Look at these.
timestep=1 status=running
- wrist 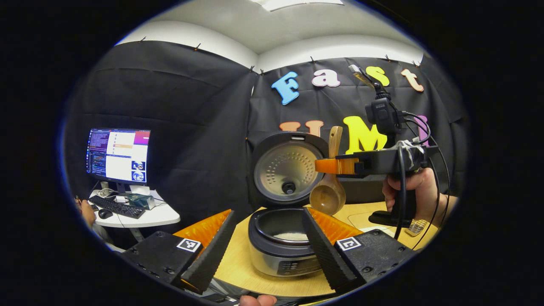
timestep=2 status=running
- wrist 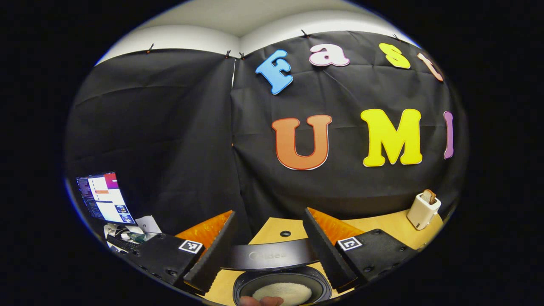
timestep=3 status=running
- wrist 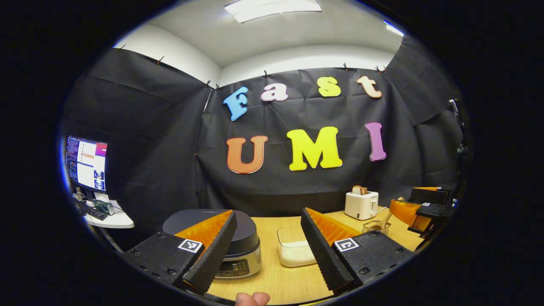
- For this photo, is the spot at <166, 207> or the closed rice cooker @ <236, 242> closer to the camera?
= closed rice cooker @ <236, 242>
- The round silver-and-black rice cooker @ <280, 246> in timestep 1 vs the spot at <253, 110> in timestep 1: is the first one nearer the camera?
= yes
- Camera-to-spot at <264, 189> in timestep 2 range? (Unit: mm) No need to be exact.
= 764
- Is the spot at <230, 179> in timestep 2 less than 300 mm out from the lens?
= no
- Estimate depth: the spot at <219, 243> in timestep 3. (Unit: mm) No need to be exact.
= 80
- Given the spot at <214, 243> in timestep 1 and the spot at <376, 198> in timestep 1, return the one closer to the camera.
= spot at <214, 243> in timestep 1
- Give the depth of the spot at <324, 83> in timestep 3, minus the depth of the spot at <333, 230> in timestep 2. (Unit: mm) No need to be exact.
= 734
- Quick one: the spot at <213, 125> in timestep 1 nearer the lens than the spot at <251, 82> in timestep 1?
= yes
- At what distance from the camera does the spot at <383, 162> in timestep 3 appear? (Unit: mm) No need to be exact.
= 615
